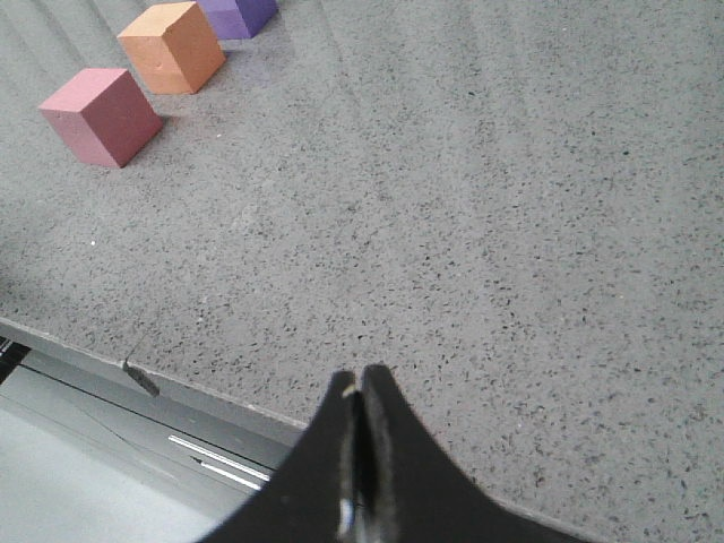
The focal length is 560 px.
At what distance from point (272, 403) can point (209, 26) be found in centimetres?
39.9

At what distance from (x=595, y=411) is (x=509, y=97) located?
9.44 inches

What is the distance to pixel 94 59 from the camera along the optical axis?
657 mm

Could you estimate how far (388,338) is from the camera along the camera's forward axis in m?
0.291

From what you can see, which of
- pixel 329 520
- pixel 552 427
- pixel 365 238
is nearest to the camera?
pixel 329 520

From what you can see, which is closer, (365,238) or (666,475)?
(666,475)

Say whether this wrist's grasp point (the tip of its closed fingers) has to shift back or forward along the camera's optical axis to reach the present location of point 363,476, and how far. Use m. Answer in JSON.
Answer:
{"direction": "back", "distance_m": 0.023}

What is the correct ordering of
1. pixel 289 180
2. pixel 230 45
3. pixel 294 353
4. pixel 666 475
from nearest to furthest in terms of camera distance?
pixel 666 475
pixel 294 353
pixel 289 180
pixel 230 45

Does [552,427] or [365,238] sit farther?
[365,238]

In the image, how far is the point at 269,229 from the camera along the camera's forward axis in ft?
1.233

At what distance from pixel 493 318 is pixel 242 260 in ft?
0.549

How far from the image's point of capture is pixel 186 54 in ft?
1.700

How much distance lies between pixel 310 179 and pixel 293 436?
0.617 feet

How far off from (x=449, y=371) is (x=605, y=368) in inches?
2.72

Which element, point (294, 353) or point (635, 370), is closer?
point (635, 370)

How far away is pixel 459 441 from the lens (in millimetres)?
246

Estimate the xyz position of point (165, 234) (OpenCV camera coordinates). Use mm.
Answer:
(-139, -17, 404)

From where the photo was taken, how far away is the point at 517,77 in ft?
1.351

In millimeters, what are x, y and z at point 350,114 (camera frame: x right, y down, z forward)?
(-7, -113, 440)

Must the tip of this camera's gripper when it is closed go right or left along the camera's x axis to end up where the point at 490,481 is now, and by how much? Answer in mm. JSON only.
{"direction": "right", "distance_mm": 51}

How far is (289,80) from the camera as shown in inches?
19.82

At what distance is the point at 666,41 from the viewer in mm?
391

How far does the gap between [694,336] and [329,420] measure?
0.220 metres

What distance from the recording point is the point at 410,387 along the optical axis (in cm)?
27.0

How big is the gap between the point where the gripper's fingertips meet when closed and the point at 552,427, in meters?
0.152

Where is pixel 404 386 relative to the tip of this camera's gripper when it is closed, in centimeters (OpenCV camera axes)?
(1.9, 3.0, 15.5)

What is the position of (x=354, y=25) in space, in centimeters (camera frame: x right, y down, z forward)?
(-0.4, -22.5, 54.1)
